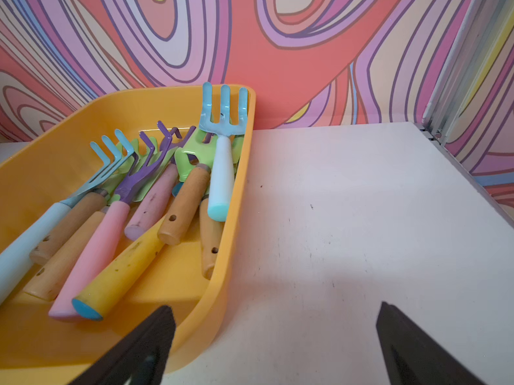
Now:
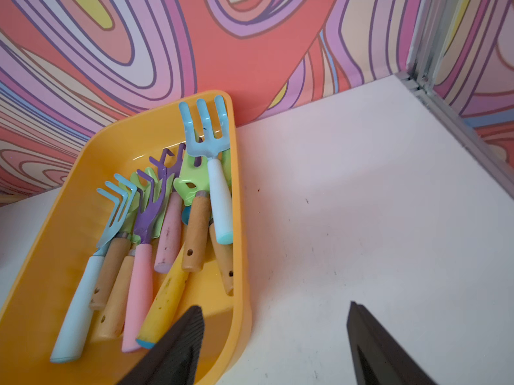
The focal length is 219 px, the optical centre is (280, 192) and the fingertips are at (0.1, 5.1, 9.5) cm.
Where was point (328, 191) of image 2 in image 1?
[336, 203]
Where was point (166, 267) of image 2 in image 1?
[139, 232]
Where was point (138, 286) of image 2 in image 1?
[99, 243]
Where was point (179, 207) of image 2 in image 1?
[173, 179]
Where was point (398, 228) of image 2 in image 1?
[408, 253]
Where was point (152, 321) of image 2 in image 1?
[101, 282]
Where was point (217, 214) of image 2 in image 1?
[215, 188]
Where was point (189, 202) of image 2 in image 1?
[185, 177]
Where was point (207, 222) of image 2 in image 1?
[201, 196]
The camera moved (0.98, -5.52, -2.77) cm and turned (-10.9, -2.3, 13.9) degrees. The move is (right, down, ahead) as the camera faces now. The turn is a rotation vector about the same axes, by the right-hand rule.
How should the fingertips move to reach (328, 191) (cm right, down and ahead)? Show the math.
Same point in image 1: (336, 203)
Lens distortion: small
Corrected for the turn = (336, 203) rotated by (10.9, 2.3, -13.9) degrees = (342, 146)
Shift in y = 146 - 191 = -45 px
Pixels from centre = 146 - 192 = -46 px
Depth = (focal length · move down - pixels from centre · move ahead) / shift = (219 · (-5.52) - (-46) · (-2.77)) / (-45) = (-1208.88 - 127.42) / (-45) = -1336.3 / (-45) = 29.7 cm
Right of the camera = (x - centre x) · depth / focal length = (328 - 280) · 29.7 / 219 = 6.5 cm
Down from the camera = (y - centre y) · depth / focal length = (191 - 192) · 29.7 / 219 = -0.1 cm
From the fingertips = (right, down, depth) - fingertips = (6.5, -0.1, 29.7) - (0.1, 5.1, 9.5) = (6.4, -5.2, 20.2) cm
Between the fingers? no
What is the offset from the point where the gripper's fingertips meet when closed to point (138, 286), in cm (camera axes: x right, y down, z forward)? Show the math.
Same point in image 1: (99, 243)
Lens distortion: small, but non-square pixels can throw off triangulation
Estimated depth ≈ 25.0 cm
Right of the camera ≈ -16.1 cm
Down from the camera ≈ 10.0 cm
From the fingertips = (right, down, depth) - fingertips = (-16.1, 10.0, 25.0) - (0.1, 5.1, 9.5) = (-16.2, 4.9, 15.5) cm
Between the fingers? no
